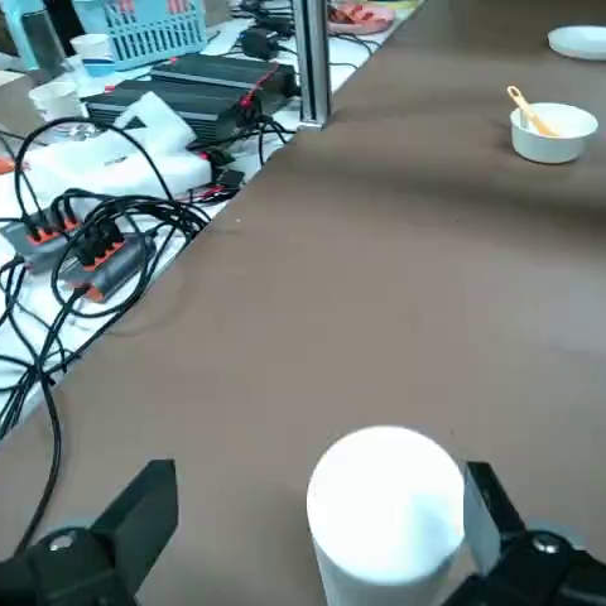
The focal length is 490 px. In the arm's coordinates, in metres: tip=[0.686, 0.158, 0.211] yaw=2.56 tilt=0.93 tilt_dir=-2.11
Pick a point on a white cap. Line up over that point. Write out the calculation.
White cap: pixel (385, 505)
Spot straight below the gripper: (331, 506)
Gap right in the picture ≈ 0.020 m
Gap up in the picture ≈ 0.001 m
Picture right, in the arm's axes = (cos(yaw), sin(yaw)) = (cos(2.56), sin(2.56)) = (-0.836, 0.549)
Picture up, in the arm's axes = (-sin(yaw), cos(yaw)) = (-0.549, -0.836)
Move = gap right * picture right + gap up * picture up = 0.020 * (-0.836, 0.549) + 0.001 * (-0.549, -0.836) = (-0.017, 0.010) m
Target = tip + move = (0.686, 0.158) + (-0.017, 0.010) = (0.669, 0.168) m
Length of the move = sqrt((-0.017)^2 + 0.010^2) = 0.01972 m
Lined up already (within 0.02 m)? 0.01972 < 0.02, so yes
